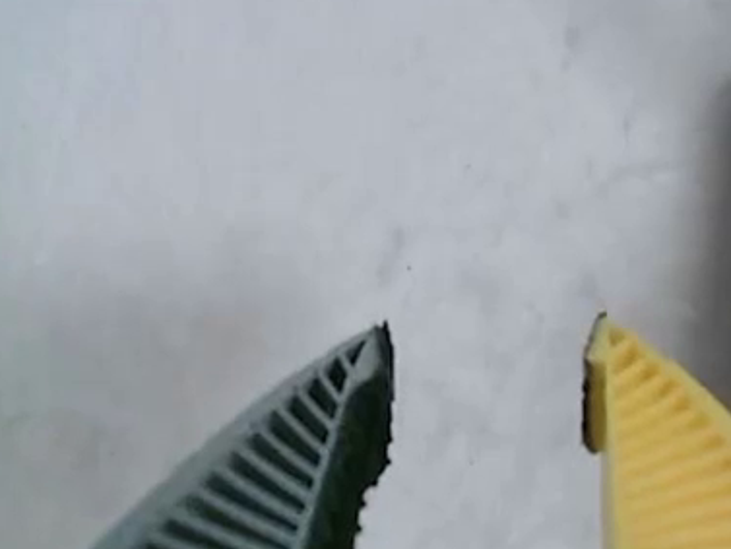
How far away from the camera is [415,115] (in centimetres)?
23.7

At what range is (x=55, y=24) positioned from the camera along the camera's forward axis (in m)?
0.25

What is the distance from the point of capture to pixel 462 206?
0.23 metres

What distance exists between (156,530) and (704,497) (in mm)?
59

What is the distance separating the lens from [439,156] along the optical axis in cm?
23.2

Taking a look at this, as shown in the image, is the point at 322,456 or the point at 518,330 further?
the point at 518,330

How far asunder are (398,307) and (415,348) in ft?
0.04

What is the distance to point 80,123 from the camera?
23.5cm

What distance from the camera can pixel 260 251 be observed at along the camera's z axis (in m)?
0.22

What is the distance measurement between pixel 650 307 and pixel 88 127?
152 millimetres

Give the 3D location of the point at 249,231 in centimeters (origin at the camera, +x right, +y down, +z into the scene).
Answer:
(-2.9, -1.1, 22.3)

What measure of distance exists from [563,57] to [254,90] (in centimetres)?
8.8

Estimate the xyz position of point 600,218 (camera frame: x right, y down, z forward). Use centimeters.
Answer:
(6.2, -1.5, 22.6)

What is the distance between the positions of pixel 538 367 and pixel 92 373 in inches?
4.08

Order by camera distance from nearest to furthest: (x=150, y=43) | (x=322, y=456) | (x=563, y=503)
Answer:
(x=322, y=456) < (x=563, y=503) < (x=150, y=43)

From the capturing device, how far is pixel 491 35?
0.25 metres

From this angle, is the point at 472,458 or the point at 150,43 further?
the point at 150,43

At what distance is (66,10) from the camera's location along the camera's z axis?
248 millimetres

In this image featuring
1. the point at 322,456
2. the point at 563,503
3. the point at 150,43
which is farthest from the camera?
the point at 150,43

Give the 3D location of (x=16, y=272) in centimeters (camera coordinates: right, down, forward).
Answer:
(-8.2, -0.1, 21.9)

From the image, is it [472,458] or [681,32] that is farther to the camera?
[681,32]

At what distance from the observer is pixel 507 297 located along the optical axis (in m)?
0.22

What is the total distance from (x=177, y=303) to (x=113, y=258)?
20 millimetres
